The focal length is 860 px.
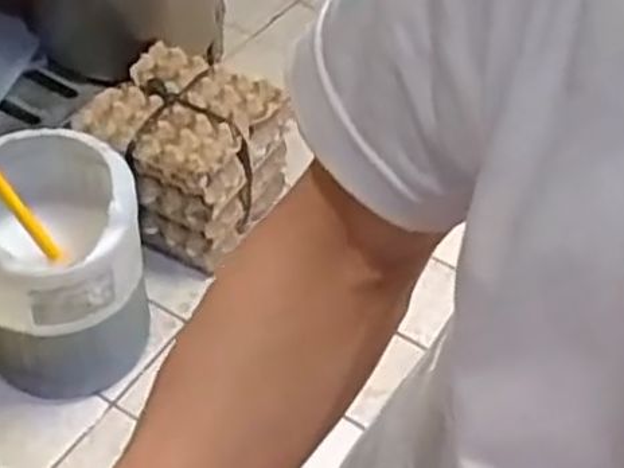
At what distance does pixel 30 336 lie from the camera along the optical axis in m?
1.277

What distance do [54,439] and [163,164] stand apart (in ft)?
1.537

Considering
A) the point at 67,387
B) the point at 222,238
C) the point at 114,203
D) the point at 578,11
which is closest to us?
the point at 578,11

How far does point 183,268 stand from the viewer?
59.98 inches

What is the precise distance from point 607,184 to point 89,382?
48.37 inches

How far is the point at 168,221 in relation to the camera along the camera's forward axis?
4.915 feet

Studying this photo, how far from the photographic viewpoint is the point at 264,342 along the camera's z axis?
367mm

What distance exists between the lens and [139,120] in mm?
1439

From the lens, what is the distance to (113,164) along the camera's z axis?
1.243 meters

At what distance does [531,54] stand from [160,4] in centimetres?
142.9

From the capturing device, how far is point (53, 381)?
4.325 feet

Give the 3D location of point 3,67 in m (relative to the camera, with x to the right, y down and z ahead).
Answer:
(-0.573, -0.308, 1.571)

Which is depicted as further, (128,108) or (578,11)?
(128,108)

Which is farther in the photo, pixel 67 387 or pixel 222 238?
pixel 222 238

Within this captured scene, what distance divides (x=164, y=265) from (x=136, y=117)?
26.4cm

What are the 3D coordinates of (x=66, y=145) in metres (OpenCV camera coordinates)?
(-0.369, -0.132, 1.276)

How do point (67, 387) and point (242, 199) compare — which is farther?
point (242, 199)

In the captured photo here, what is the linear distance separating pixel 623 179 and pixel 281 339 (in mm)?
186

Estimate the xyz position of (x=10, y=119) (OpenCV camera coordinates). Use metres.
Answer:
(-0.552, -0.210, 1.548)

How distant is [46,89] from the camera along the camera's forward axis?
63.00 inches

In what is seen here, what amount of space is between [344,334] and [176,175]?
3.501ft

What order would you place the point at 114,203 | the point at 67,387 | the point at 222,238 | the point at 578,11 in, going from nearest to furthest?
the point at 578,11 < the point at 114,203 < the point at 67,387 < the point at 222,238

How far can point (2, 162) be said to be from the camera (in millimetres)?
1261
